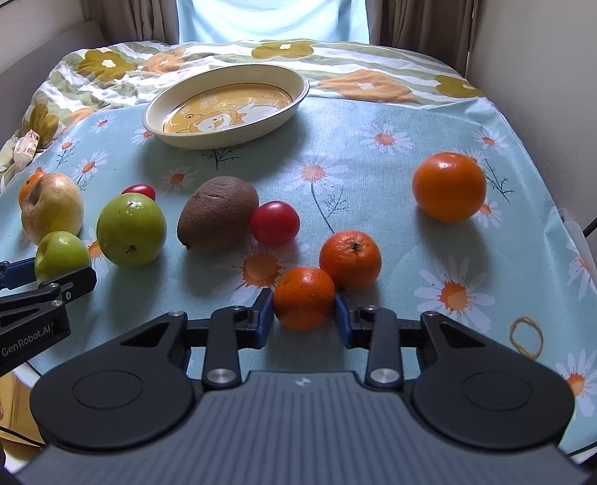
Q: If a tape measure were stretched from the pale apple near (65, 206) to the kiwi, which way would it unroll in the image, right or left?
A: right
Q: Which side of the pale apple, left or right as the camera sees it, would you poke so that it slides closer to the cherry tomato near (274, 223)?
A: left
